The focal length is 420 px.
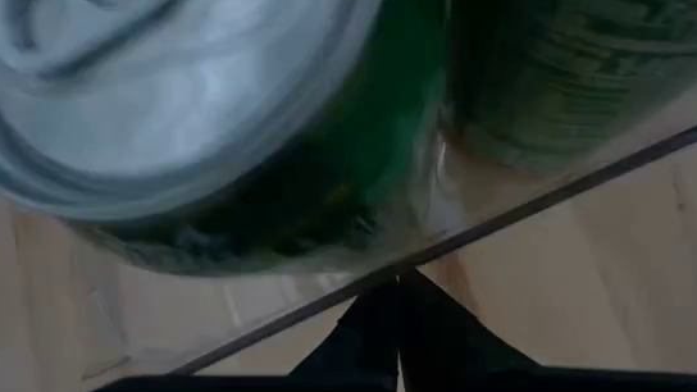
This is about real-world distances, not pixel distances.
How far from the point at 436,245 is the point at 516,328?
42mm

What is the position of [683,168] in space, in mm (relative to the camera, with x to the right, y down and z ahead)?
(121, -10, 151)

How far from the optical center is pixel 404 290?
8.9 cm

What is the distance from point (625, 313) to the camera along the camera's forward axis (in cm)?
14.7

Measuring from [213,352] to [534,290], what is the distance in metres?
0.130

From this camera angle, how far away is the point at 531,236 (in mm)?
157

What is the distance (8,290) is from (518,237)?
22.9cm

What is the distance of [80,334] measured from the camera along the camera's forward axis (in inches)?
7.17

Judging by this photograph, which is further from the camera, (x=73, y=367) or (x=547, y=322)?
(x=73, y=367)

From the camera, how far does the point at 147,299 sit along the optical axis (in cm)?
17.9

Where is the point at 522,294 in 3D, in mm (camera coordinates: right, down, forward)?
(65, 37, 154)

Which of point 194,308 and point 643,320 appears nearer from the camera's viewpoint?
point 643,320

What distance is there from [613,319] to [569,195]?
0.154ft

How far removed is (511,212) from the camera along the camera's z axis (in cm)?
16.0

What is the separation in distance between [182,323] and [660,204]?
192 mm

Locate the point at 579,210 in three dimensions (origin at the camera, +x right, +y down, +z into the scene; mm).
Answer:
(86, 6, 155)

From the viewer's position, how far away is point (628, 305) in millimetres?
147

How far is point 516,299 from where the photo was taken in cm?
15.4

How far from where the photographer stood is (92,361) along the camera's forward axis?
179 millimetres

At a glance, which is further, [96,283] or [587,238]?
[96,283]

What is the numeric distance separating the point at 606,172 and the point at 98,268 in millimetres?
215
